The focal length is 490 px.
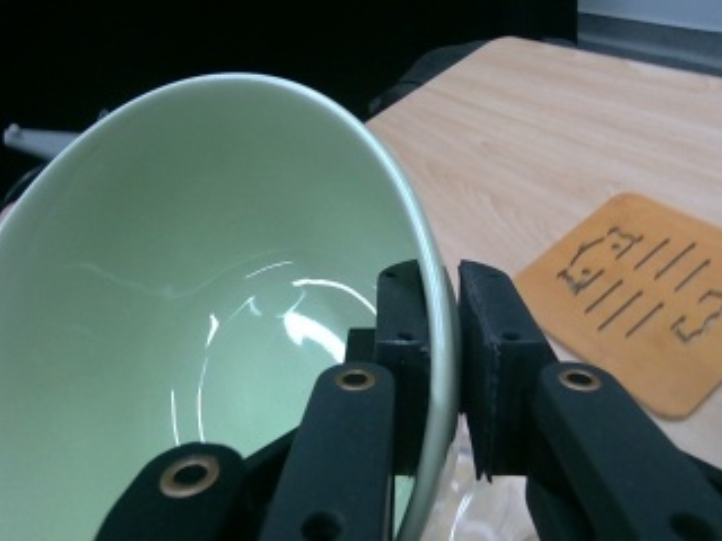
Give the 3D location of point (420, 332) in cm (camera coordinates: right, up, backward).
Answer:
(1.0, -1.0, -7.8)

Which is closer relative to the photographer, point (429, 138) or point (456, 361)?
point (456, 361)

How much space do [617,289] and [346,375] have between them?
0.299m

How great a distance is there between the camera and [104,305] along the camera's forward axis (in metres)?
0.180

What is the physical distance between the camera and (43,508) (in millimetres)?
141

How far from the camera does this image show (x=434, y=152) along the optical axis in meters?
0.501

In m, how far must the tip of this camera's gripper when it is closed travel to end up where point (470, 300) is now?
0.024

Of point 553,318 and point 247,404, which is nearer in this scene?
point 247,404

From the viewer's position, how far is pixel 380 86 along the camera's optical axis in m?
1.659

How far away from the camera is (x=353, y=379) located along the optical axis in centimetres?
7.1

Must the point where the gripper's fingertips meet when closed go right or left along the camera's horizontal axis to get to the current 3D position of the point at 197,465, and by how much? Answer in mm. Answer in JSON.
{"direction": "left", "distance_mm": 36}

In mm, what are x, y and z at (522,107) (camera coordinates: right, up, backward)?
(170, 172, -502)

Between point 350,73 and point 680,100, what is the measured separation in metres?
1.260

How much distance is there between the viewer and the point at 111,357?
18.0cm

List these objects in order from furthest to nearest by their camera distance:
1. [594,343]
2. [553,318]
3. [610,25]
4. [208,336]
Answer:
[610,25]
[553,318]
[594,343]
[208,336]

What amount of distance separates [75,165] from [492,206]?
0.328m

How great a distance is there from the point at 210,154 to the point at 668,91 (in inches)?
17.86

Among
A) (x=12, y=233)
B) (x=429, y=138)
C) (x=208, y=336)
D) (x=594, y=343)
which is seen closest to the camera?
(x=12, y=233)

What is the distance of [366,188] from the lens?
0.414 ft

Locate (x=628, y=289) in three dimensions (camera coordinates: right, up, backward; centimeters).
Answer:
(17.8, -1.3, -31.2)

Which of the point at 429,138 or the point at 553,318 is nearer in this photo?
the point at 553,318

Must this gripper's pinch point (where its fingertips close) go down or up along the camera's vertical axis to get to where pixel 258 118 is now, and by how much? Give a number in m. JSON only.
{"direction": "up", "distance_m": 0.049}

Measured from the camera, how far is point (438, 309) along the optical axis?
0.082m

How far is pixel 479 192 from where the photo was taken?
435mm

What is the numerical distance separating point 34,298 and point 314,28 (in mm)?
1399

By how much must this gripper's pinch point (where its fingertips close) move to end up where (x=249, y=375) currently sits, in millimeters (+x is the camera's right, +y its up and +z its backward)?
(-57, -31, -68)

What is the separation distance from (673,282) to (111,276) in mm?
316
